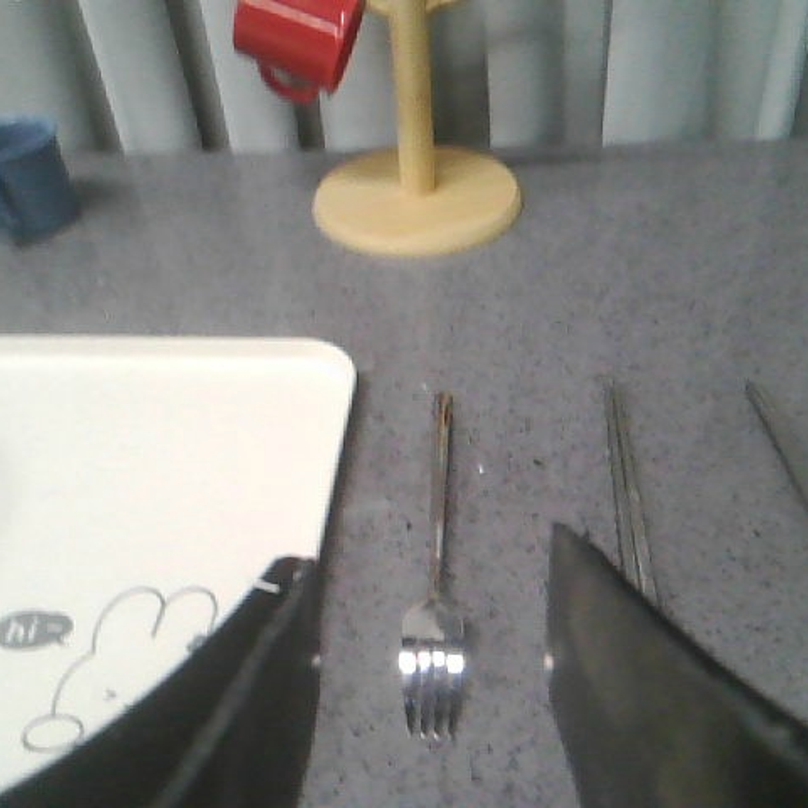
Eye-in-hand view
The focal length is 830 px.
Q: The fork @ (431, 647): does the gripper go up or down in its camera picture to point straight at it?
A: Down.
Q: If the hand keeps moving straight where it points, how far until the fingertips are level with the fork @ (431, 647)?
A: 16.7 cm.
